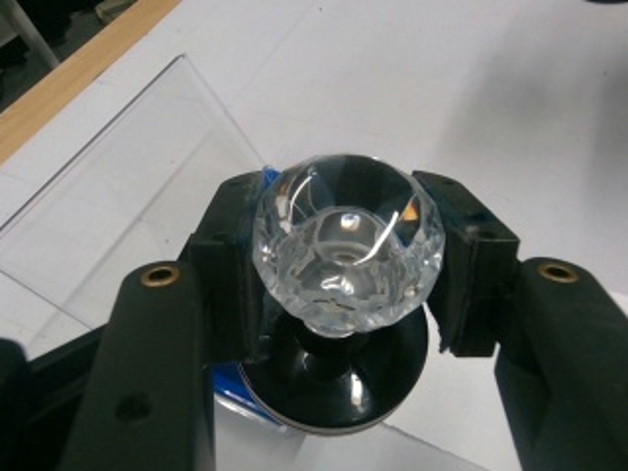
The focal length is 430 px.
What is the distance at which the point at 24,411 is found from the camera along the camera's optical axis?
6.0 centimetres

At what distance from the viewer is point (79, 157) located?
191mm

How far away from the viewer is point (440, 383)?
19.9cm

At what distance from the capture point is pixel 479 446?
0.182 meters

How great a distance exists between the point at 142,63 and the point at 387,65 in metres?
0.230

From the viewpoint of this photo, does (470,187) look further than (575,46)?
No

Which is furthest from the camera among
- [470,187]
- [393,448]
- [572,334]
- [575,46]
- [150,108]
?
[575,46]

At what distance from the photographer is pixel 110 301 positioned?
0.252 metres

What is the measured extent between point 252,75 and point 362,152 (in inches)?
5.42

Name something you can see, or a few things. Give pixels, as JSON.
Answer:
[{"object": "clear faceted knob", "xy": [346, 252]}]

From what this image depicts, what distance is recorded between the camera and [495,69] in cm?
32.6

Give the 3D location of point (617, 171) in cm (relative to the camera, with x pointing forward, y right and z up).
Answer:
(25.6, 18.4, 3.9)

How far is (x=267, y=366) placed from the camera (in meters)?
0.100

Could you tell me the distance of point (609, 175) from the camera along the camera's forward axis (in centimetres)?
25.4

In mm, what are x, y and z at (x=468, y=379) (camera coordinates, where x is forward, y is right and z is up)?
(199, 72, -68)

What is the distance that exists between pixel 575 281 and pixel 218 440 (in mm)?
177

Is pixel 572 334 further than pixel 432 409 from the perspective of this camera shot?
No

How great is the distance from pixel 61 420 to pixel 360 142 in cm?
26.4
